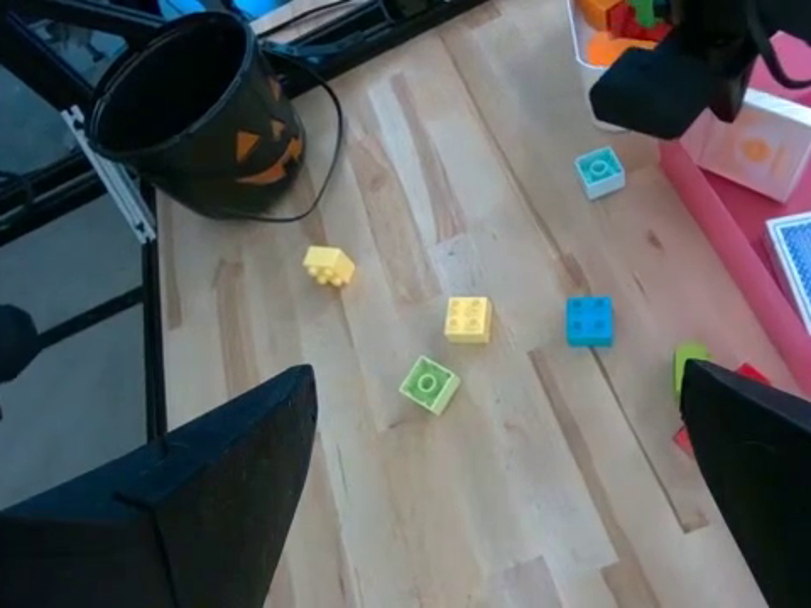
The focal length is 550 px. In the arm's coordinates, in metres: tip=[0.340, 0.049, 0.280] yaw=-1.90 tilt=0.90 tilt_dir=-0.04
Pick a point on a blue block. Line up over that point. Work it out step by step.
Blue block: pixel (588, 311)
Going straight down, the gripper lands at: (630, 530)
Error right in the picture ≈ -0.008 m
Error up in the picture ≈ 0.146 m
Picture right, in the arm's axes = (cos(yaw), sin(yaw)) = (cos(-1.90), sin(-1.90)) = (-0.323, -0.946)
Picture up, in the arm's axes = (-sin(yaw), cos(yaw)) = (0.946, -0.323)
Move = error right × picture right + error up × picture up = -0.008 × (-0.323, -0.946) + 0.146 × (0.946, -0.323) = (0.141, -0.040) m
New position = tip + move = (0.340, 0.049) + (0.141, -0.040) = (0.481, 0.009) m
Distance to move = √(0.141² + (-0.040)²) = 0.147 m
Lined up already (within 0.02 m)? 0.147 ≥ 0.02, so no
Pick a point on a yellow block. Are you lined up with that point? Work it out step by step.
Yellow block: pixel (468, 321)
Going straight down, the gripper lands at: (630, 530)
Error right in the picture ≈ -0.099 m
Error up in the picture ≈ 0.150 m
Picture right, in the arm's axes = (cos(yaw), sin(yaw)) = (cos(-1.90), sin(-1.90)) = (-0.323, -0.946)
Picture up, in the arm's axes = (-sin(yaw), cos(yaw)) = (0.946, -0.323)
Move = error right × picture right + error up × picture up = -0.099 × (-0.323, -0.946) + 0.150 × (0.946, -0.323) = (0.174, 0.045) m
New position = tip + move = (0.340, 0.049) + (0.174, 0.045) = (0.514, 0.094) m
Distance to move = √(0.174² + 0.045²) = 0.180 m
Lined up (within 0.02 m)? 0.180 ≥ 0.02, so no
